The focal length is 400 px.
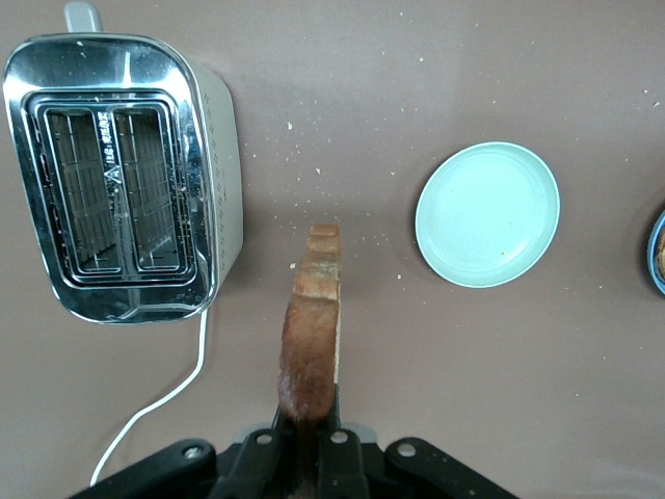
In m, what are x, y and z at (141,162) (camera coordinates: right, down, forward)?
(-0.172, -0.081, 0.355)

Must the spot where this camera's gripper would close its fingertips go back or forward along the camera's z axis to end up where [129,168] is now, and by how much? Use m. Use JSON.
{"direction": "forward", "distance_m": 0.177}

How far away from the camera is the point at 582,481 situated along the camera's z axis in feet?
2.355

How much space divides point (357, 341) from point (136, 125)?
409 mm

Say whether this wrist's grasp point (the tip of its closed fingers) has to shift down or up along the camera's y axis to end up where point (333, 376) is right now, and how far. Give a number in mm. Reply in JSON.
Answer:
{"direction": "up", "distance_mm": 23}

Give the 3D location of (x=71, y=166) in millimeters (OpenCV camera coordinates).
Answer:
(-231, -76, 348)

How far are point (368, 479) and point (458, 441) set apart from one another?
0.653 meters

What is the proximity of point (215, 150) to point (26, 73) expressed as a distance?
14.8cm

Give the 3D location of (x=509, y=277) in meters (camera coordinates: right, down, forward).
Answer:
(0.247, 0.033, 0.571)

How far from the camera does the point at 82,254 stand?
14.25 inches

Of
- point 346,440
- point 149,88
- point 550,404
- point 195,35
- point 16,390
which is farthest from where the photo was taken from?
point 550,404

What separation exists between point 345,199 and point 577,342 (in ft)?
1.426

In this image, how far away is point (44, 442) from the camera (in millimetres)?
616

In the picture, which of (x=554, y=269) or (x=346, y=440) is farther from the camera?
(x=554, y=269)

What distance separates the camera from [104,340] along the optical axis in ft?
1.882

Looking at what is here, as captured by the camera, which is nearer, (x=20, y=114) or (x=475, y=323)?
(x=20, y=114)

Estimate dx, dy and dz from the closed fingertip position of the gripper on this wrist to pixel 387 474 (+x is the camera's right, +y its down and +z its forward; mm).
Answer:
(24, -2, -56)

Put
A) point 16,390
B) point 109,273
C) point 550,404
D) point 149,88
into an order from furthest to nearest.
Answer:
point 550,404, point 16,390, point 109,273, point 149,88

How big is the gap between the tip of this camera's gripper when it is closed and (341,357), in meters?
0.456

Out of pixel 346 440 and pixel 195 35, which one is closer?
pixel 346 440

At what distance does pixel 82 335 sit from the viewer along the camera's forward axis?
22.39 inches

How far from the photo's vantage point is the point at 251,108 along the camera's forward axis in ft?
1.632

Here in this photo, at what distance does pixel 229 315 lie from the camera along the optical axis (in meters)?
0.577

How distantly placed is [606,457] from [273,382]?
0.602 meters

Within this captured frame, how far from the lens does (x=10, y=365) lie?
0.575 metres

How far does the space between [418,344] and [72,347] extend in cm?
50.6

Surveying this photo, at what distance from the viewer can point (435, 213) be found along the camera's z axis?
0.546 metres
